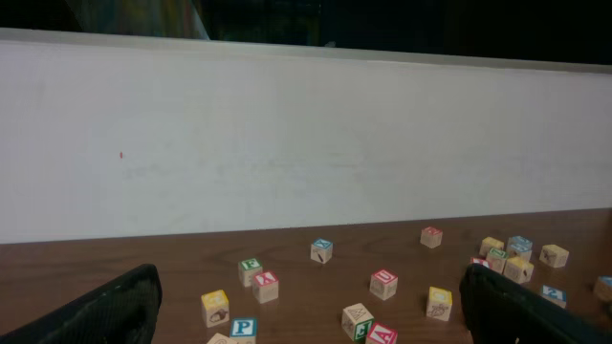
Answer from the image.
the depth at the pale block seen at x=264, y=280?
about 46.0 centimeters
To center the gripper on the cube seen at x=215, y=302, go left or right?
left
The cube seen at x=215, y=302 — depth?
about 41.0 centimeters
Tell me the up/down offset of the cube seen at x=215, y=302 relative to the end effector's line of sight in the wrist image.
26.4 centimeters down
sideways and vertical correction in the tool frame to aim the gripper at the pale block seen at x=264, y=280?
6.5 centimeters to the left, 27.4 centimeters down
